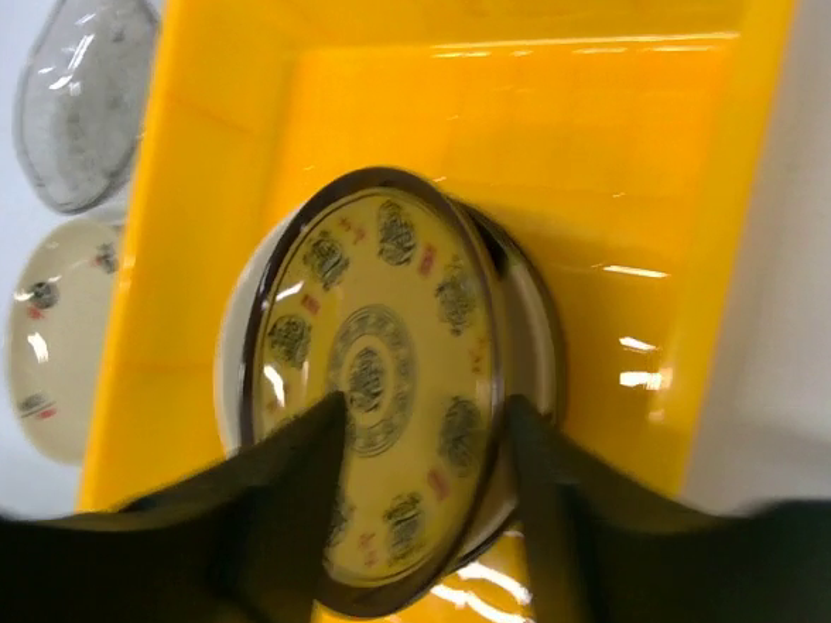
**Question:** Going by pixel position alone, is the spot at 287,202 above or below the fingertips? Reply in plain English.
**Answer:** In the picture, the spot at 287,202 is above the fingertips.

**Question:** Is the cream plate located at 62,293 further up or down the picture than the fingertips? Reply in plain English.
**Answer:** The cream plate located at 62,293 is further up in the picture.

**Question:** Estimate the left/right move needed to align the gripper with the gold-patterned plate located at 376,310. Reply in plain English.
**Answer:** Lining my fingers up with the gold-patterned plate located at 376,310 takes a sideways move of 0.8 inches to the left.

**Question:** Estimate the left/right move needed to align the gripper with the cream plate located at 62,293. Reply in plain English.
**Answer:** Lining my fingers up with the cream plate located at 62,293 takes a sideways move of 10.0 inches to the left.

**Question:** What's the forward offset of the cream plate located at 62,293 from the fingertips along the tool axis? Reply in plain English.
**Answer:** The fingertips would draw even with the cream plate located at 62,293 after a forward move of 7.0 inches.

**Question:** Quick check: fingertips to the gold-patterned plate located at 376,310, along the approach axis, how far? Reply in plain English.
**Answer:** The forward offset of the gold-patterned plate located at 376,310 from the gripper's fingertips along the gripper's axis is 2.3 inches.

